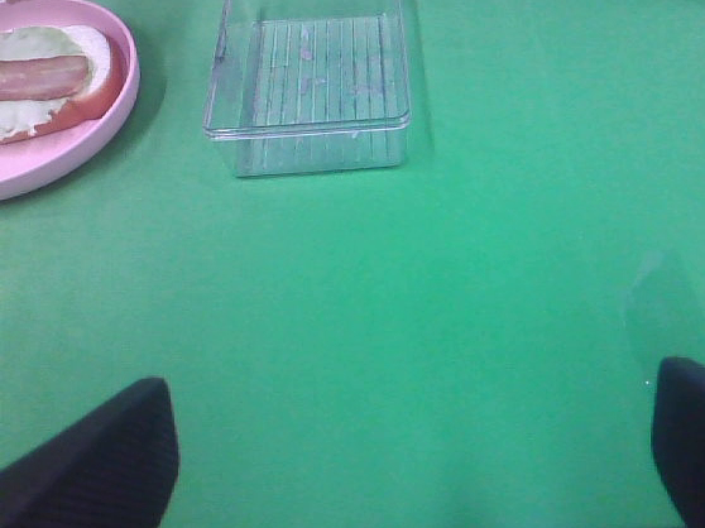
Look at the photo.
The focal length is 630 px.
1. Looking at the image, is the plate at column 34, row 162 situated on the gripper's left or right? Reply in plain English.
For alignment with the plate at column 34, row 162, the direction of travel is left.
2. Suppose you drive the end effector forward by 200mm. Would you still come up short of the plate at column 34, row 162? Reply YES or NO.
YES
